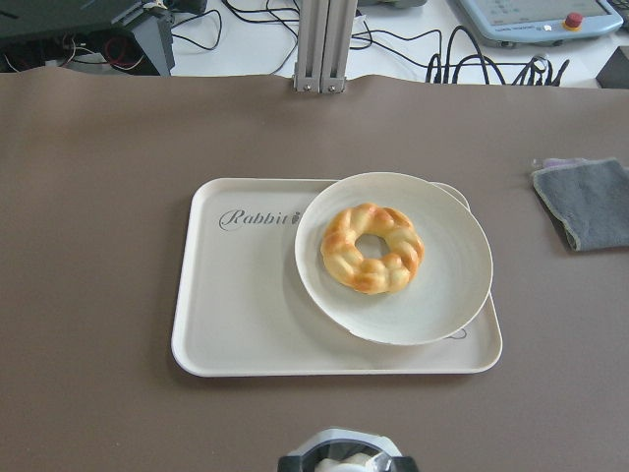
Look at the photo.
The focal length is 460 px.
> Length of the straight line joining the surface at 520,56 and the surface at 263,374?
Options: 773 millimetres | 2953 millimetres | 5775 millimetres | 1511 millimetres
773 millimetres
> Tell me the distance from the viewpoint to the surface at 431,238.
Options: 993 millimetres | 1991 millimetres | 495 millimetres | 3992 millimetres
495 millimetres
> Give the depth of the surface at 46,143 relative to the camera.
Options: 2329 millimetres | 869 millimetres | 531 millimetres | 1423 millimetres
531 millimetres
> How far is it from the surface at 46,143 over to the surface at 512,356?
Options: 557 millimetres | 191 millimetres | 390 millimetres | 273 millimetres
557 millimetres
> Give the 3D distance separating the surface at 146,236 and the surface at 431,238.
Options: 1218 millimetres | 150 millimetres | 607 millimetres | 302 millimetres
302 millimetres
